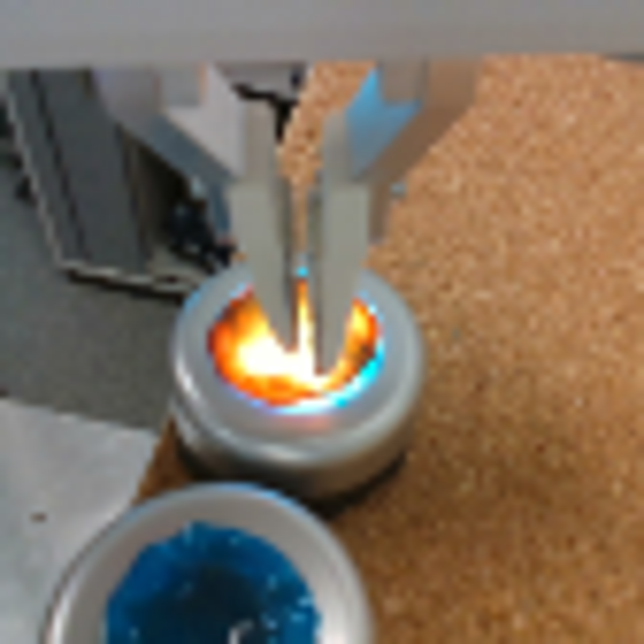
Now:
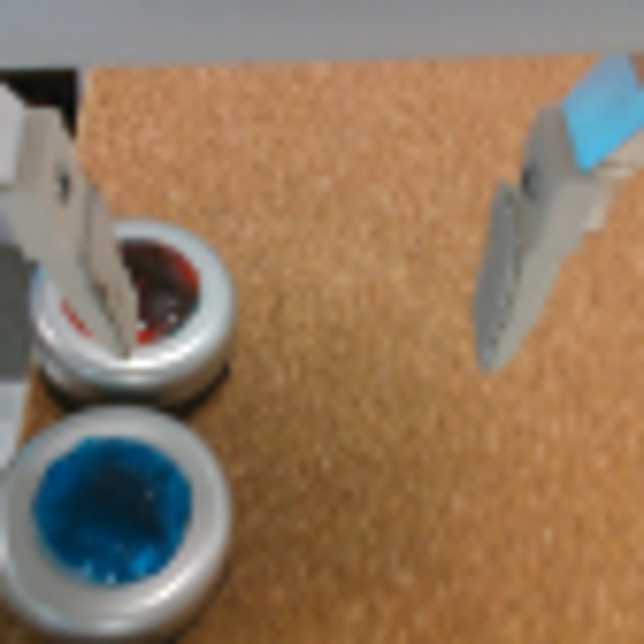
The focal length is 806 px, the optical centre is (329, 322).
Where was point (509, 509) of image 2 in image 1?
out of view
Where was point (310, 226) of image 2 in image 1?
[532, 296]
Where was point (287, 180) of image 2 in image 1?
[509, 238]
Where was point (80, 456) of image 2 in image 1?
[186, 541]
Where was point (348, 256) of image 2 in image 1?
[578, 341]
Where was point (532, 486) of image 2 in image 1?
out of view
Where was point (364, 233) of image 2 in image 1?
[602, 314]
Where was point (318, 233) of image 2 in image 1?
[541, 307]
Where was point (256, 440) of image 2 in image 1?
[426, 564]
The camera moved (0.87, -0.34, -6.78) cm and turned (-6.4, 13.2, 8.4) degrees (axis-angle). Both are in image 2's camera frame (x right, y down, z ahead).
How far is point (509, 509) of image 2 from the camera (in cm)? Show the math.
In image 1: out of view, so can't triangulate
Depth by eye ~ 29.1 cm
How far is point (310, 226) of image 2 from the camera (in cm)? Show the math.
In image 1: (532, 296)
Lens distortion: small
With the camera's turn undone = (532, 296) rotated by (6.4, -13.2, -8.4) degrees = (331, 192)
Shift in y = 192 - 226 = -34 px
Pixels from centre = 192 - 322 = -130 px
Depth = (focal length * move down - pixels from centre * move ahead) / shift = (806 * (-0.34) - (-130) * (-6.78)) / (-34) = (-274.04 - 881.4) / (-34) = -1155.44 / (-34) = 34.0 cm
